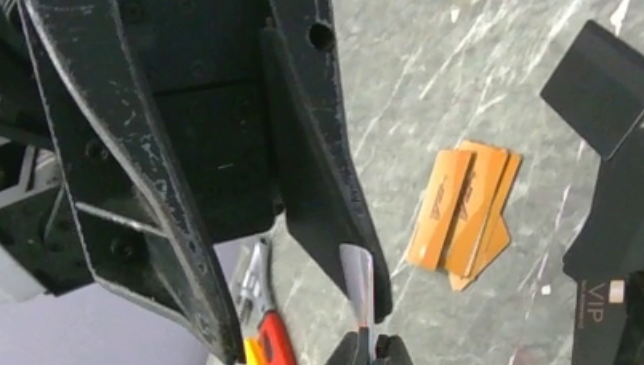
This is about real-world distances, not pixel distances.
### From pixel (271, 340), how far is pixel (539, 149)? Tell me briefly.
Somewhere around 0.345 m.

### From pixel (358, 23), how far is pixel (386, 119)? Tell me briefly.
Somewhere around 0.154 m.

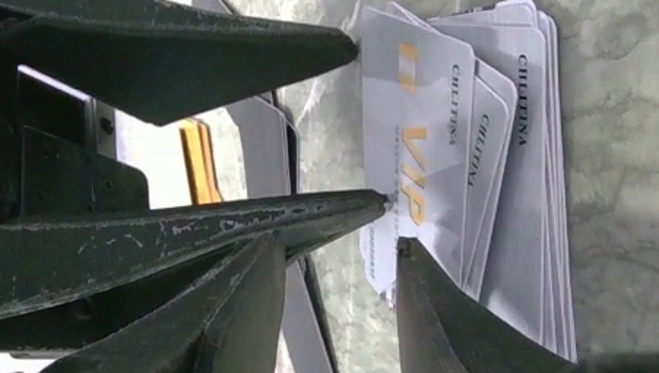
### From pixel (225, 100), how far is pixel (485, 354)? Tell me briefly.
Somewhere around 0.147 m.

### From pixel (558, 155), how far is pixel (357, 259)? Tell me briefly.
Somewhere around 0.113 m.

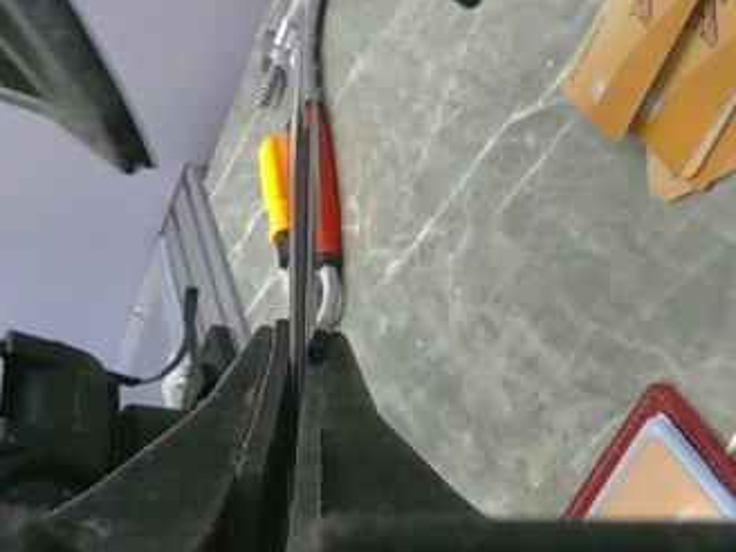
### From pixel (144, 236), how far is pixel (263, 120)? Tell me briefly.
Somewhere around 0.214 m.

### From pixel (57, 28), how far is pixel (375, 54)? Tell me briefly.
Somewhere around 0.381 m.

